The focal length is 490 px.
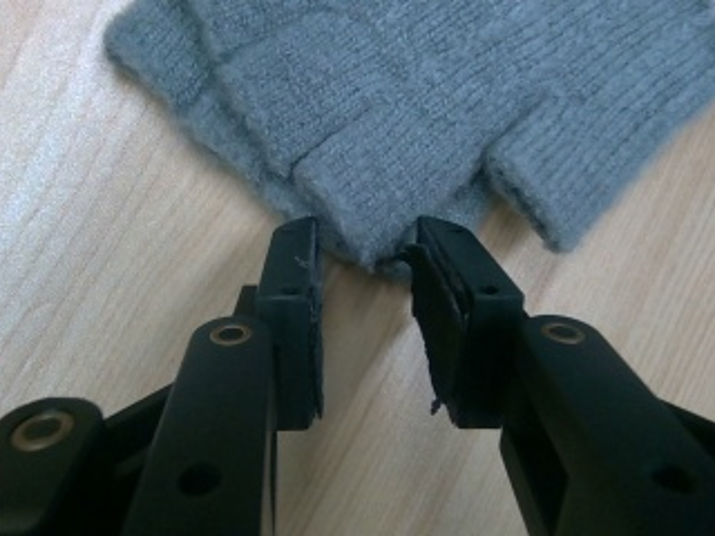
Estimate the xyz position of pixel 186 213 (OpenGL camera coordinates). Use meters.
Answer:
(-0.037, 0.012, -0.104)

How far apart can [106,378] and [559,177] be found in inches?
4.11

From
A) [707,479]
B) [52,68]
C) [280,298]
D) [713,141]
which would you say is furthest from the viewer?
[713,141]

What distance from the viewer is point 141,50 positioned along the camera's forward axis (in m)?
0.098

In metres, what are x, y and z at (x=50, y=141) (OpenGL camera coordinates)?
(-0.065, 0.027, -0.098)

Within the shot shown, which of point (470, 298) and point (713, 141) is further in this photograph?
point (713, 141)

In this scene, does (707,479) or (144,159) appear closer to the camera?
(707,479)

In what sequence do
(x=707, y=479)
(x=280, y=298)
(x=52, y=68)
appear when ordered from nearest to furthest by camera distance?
1. (x=707, y=479)
2. (x=280, y=298)
3. (x=52, y=68)

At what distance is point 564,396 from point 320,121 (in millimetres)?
72

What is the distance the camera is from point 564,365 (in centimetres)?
6.7

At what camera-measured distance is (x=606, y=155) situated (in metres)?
0.108

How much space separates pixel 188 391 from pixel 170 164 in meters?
0.061

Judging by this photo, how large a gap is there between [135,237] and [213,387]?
5.3cm

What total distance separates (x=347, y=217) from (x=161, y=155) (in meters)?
0.043

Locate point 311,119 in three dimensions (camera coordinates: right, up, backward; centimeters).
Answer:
(-1.0, 3.2, -10.4)

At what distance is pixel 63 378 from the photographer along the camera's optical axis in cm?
9.6

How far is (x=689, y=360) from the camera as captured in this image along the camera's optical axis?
13.3 cm

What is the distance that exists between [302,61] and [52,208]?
0.202 ft

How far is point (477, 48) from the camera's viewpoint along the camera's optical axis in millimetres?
113

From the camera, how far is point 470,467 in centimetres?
11.6

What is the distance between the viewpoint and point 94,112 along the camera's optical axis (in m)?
0.100

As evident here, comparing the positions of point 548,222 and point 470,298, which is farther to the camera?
point 548,222

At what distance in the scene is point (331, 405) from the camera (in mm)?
109
